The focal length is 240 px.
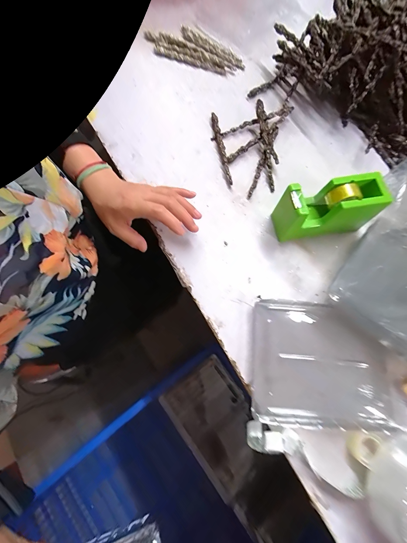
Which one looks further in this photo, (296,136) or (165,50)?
(165,50)

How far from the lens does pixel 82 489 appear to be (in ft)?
2.732

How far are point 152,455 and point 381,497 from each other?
80.1 cm

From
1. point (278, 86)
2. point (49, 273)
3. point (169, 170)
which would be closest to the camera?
point (49, 273)

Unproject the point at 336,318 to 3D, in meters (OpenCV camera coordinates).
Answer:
(0.180, 0.063, 0.328)

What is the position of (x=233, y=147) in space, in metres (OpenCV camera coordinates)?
(0.052, -0.214, 0.417)

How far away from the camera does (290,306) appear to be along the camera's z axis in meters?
0.330

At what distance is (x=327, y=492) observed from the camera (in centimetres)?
27.7

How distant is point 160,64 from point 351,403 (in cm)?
65.6

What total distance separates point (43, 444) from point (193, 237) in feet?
3.199

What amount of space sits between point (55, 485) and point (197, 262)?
2.994 feet

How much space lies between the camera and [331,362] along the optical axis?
0.320m

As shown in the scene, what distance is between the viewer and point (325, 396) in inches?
12.01

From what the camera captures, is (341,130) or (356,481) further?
(341,130)

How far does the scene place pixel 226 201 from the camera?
392mm

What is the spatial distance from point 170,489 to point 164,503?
0.039 meters

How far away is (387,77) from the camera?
1.225 feet

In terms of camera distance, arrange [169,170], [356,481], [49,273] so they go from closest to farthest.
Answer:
[49,273], [356,481], [169,170]

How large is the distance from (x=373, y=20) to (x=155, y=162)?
0.389 metres

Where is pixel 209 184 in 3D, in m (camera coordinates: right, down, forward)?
(0.010, -0.144, 0.402)

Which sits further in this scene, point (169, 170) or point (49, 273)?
point (169, 170)

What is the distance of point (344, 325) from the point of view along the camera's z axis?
1.074ft

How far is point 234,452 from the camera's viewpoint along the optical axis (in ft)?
1.999
